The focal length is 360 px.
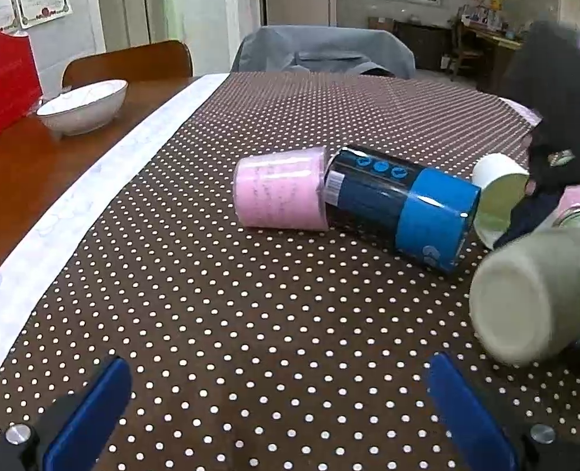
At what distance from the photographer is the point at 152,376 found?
7.13 inches

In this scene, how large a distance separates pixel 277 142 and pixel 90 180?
22.6 centimetres

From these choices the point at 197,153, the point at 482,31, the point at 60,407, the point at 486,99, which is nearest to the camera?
the point at 60,407

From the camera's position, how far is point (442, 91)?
662 mm

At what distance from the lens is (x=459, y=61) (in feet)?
11.725

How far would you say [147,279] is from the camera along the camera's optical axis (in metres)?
0.243

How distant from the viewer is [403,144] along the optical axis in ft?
1.401

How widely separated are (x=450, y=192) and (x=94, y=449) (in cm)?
22.9

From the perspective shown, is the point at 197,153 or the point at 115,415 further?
the point at 197,153

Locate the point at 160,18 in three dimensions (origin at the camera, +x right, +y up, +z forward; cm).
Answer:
(-80.6, 140.2, 190.8)

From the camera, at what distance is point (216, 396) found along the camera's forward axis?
173 mm

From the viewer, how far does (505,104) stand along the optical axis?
63.1 cm

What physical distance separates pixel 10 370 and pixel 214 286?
156 millimetres

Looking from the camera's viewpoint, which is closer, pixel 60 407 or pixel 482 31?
pixel 60 407

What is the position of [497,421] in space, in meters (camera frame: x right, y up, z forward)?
(0.051, -0.044, 0.068)

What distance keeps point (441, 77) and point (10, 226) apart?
453.5 centimetres

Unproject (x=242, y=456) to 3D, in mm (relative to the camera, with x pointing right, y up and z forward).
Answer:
(-22, -104, 147)

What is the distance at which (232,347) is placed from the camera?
19.9 cm

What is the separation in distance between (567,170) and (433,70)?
15.664 feet

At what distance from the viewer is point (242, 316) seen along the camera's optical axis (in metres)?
0.218

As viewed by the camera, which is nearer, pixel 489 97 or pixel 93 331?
pixel 93 331

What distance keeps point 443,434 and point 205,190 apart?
28.4cm

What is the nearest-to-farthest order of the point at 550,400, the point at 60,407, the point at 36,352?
1. the point at 60,407
2. the point at 550,400
3. the point at 36,352
